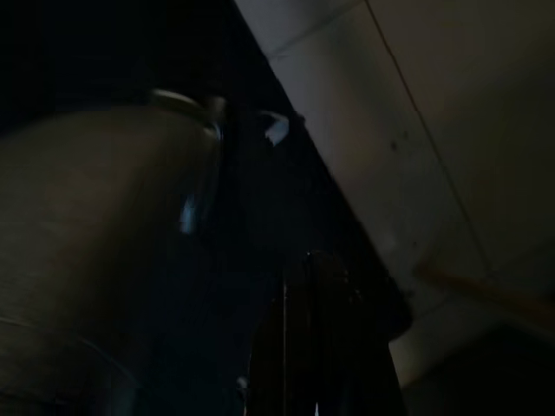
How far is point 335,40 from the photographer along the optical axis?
0.557 meters

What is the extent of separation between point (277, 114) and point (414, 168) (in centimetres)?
25.6

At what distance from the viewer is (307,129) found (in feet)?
1.920

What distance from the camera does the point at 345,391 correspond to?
6.2 cm

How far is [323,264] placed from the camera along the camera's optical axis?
0.090 m

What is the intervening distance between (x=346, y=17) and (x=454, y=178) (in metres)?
0.332

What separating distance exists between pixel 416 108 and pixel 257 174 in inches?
11.40

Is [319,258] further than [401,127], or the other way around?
[401,127]

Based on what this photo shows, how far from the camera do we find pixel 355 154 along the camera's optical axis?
1.967ft

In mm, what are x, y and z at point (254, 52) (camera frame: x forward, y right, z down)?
(555, -37, -240)

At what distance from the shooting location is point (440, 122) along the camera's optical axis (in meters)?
0.598

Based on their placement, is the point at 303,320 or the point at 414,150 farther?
the point at 414,150

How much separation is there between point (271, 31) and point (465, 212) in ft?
1.524

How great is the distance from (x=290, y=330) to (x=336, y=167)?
1.792 ft

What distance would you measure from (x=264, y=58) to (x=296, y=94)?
76 millimetres

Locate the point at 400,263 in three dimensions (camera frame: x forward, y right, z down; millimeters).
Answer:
(654, 228, 112)

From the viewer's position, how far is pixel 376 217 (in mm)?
629

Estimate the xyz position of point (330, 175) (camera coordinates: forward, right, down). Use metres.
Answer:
(0.605, 0.091, -0.049)

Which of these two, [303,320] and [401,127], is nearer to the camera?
[303,320]

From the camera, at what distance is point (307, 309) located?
7.8cm

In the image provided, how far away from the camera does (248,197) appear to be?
1.997 feet
